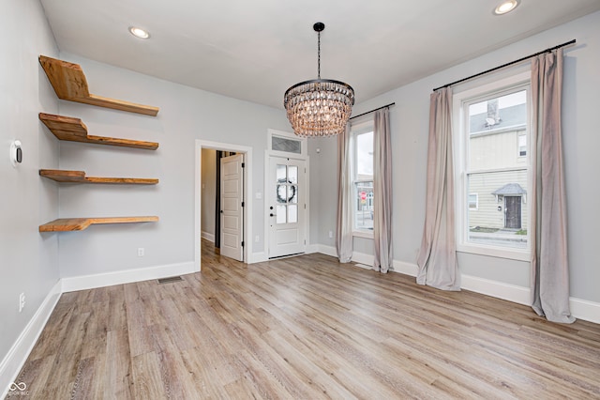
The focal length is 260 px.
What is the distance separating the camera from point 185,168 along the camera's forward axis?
4.18m

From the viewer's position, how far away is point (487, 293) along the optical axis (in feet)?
10.7

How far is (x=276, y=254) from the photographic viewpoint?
5.23m

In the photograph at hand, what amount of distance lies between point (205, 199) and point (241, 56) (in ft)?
16.3

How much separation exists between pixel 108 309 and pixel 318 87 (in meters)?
3.21

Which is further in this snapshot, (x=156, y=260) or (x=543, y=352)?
(x=156, y=260)

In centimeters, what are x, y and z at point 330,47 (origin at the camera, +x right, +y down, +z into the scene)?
(37, -184, 316)

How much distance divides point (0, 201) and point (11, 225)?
255 millimetres

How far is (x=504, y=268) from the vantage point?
3.15 metres

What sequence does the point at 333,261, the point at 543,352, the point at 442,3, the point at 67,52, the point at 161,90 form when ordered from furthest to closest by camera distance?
1. the point at 333,261
2. the point at 161,90
3. the point at 67,52
4. the point at 442,3
5. the point at 543,352

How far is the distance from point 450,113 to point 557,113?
110cm

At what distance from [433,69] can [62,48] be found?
4845 mm

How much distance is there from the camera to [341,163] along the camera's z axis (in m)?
5.09

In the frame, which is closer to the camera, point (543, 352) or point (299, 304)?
point (543, 352)

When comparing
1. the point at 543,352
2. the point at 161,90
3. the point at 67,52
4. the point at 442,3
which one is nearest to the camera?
the point at 543,352

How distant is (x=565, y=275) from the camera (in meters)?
2.60

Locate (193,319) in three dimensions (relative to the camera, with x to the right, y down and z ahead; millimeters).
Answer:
(-1063, 1194, 2605)

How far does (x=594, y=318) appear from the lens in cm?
252

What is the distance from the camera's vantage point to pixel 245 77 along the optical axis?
12.9 feet

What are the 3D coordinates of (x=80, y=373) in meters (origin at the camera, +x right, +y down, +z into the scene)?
(-1.51, 1.19, 1.79)

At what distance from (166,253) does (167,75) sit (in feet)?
8.73

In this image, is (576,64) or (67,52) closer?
(576,64)

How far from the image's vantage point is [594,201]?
257 centimetres
